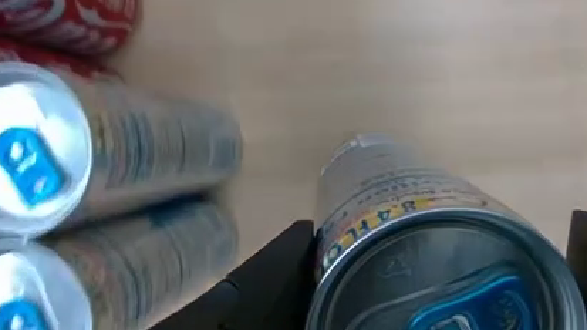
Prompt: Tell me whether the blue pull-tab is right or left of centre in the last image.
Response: left

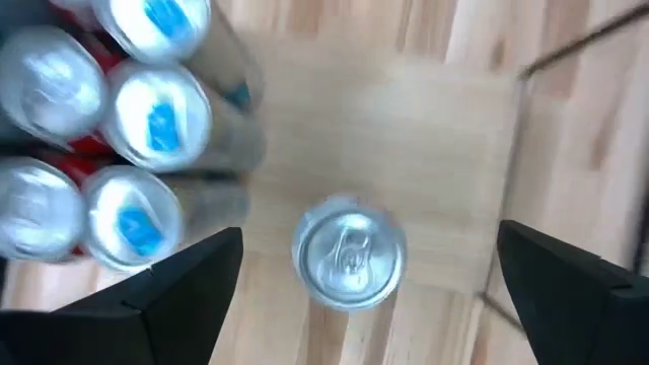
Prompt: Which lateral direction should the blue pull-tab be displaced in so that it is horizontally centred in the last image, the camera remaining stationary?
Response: right

